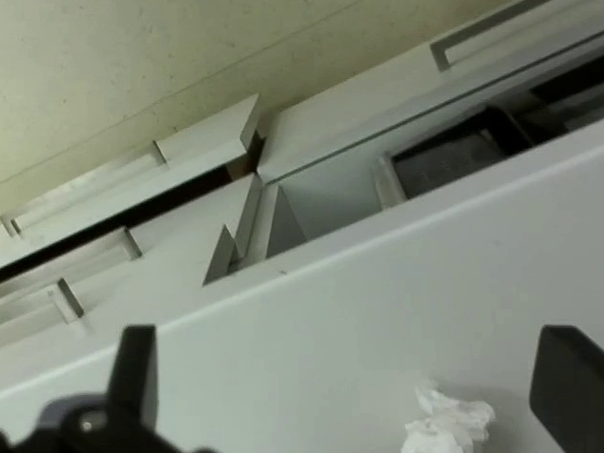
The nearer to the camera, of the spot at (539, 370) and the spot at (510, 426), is the spot at (539, 370).
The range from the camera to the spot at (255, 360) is 38.1 cm.
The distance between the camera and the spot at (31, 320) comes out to 52.1 cm.
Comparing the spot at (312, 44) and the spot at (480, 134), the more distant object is the spot at (312, 44).
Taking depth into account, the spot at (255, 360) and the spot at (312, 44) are 81.2 cm apart.
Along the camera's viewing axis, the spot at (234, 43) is 110.9 cm out.
